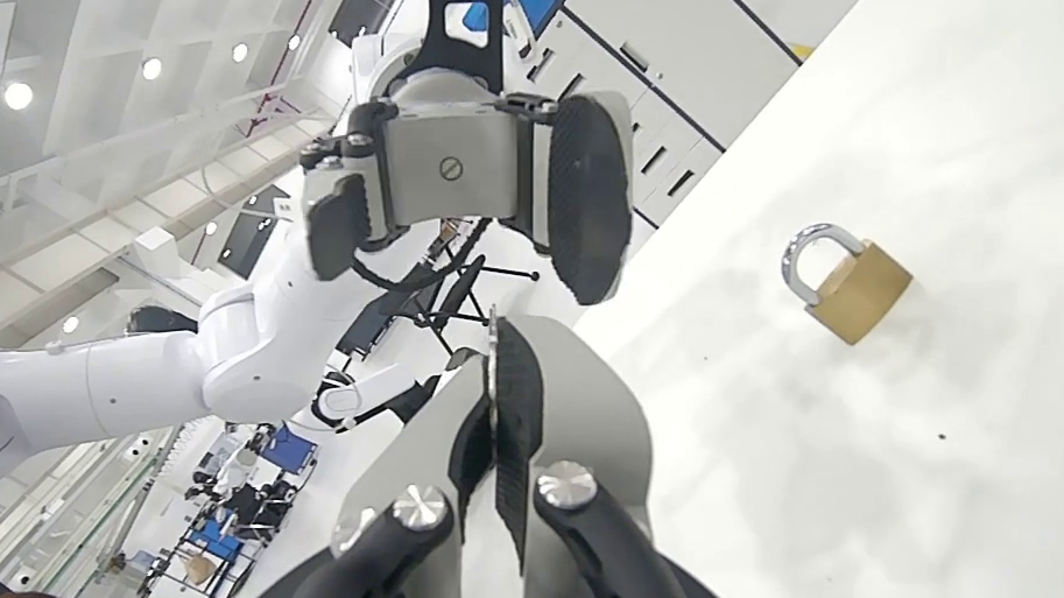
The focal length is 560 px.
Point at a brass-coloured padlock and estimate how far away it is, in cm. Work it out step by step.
Position in the image: (853, 286)
Edge pixels: (807, 313), (868, 241)
Size in the image = sqrt((868 - 807)^2 + (313 - 241)^2) = 94 px
Actual size ≈ 4.3 cm
Depth = focal length * actual size / size in the image = 560 * 4.3 / 94 = 25.6 cm
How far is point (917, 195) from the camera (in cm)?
28.6
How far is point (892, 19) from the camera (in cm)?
38.8
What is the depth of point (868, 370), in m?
0.259
